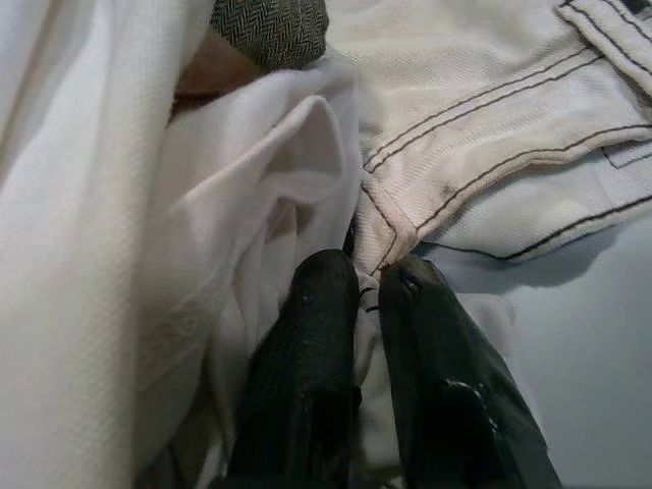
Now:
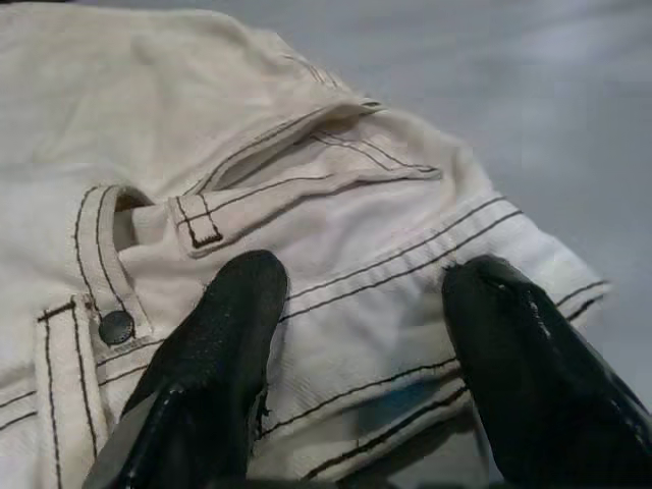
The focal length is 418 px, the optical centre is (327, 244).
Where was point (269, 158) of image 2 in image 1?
out of view
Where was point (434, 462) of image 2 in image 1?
out of view
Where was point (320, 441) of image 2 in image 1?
out of view
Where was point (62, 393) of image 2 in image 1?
[636, 55]
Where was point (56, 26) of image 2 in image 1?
out of view
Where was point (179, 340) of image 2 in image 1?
on the gripper
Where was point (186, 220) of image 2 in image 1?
out of view
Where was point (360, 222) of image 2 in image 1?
out of view
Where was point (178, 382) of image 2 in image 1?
on the gripper
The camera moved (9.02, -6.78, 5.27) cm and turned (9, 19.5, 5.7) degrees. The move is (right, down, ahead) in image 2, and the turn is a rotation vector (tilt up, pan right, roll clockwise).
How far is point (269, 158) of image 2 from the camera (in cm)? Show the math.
Same point in image 1: out of view, so can't triangulate
Depth ≈ 15.4 cm
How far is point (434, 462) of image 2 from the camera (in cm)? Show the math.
Same point in image 1: out of view, so can't triangulate
Depth ≈ 8.8 cm
